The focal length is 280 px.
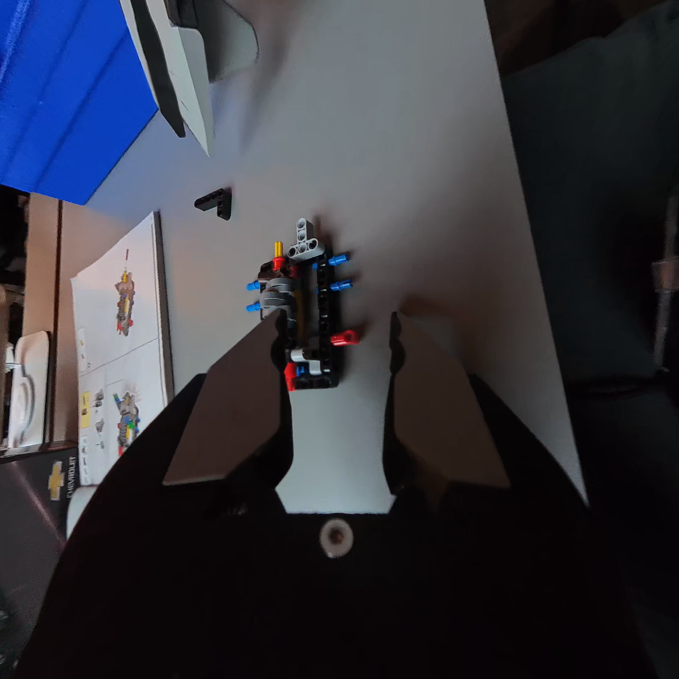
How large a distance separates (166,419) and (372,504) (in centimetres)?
12.2

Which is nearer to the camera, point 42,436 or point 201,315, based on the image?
point 201,315

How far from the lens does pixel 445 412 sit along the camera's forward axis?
79 millimetres

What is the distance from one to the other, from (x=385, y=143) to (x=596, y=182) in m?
0.132

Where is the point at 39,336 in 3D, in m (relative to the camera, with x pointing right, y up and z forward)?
(-0.473, 0.005, 0.449)

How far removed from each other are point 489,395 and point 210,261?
0.776 ft

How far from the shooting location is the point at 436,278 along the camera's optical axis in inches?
5.71

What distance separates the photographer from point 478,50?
0.465 ft

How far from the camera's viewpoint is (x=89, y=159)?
336 millimetres

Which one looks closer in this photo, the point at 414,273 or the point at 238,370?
the point at 238,370

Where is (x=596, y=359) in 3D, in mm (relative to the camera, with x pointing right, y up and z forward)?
(150, -11, 166)

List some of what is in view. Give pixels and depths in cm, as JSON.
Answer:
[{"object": "dark box", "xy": [55, 485], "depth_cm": 32.0}]

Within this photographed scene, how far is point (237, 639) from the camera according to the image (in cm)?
4.0

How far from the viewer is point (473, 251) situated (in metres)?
0.137

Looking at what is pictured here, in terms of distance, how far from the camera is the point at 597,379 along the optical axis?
0.547ft

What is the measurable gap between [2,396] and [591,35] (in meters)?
1.310

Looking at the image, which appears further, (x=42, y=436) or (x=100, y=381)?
(x=42, y=436)

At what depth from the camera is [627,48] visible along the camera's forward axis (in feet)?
0.647
